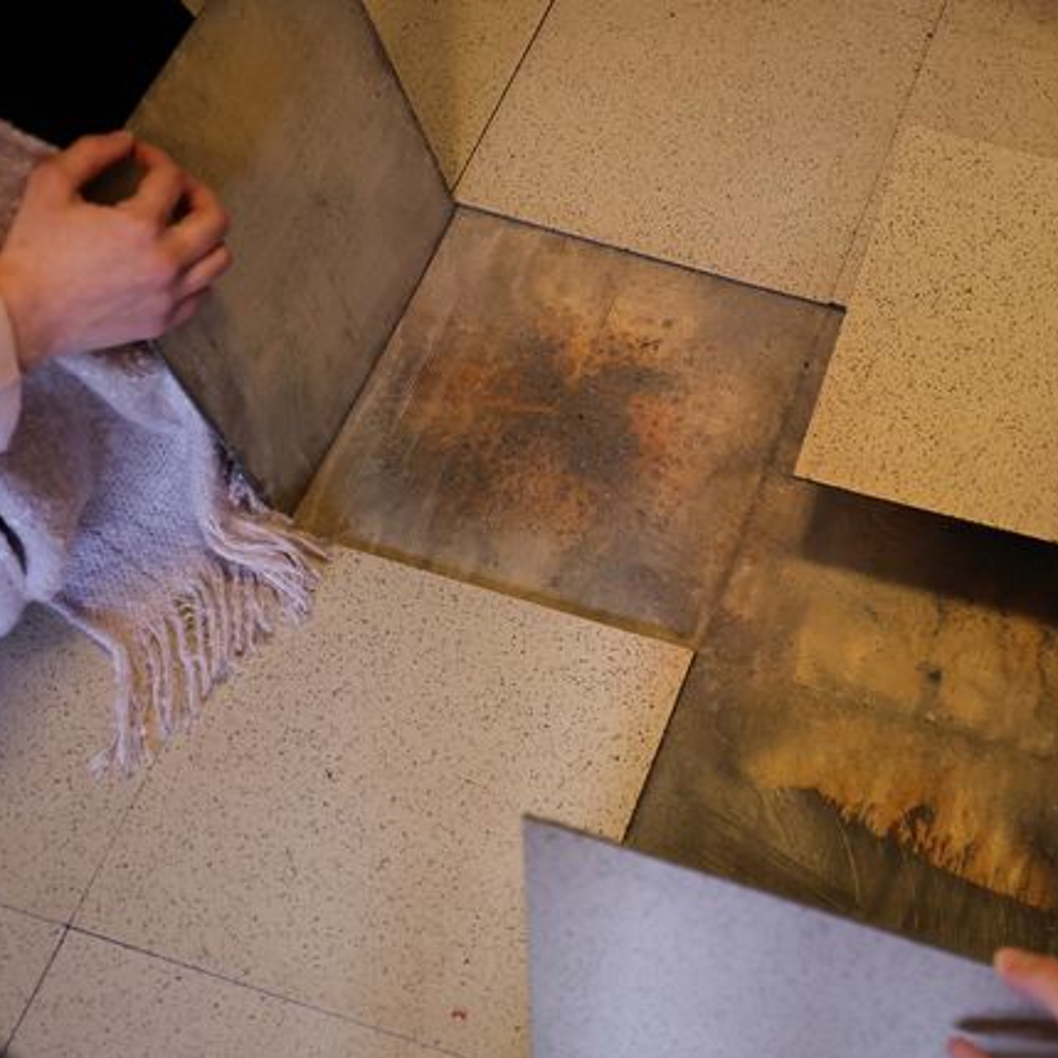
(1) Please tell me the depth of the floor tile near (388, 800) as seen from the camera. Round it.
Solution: The floor tile near (388, 800) has a depth from the camera of 124 cm.
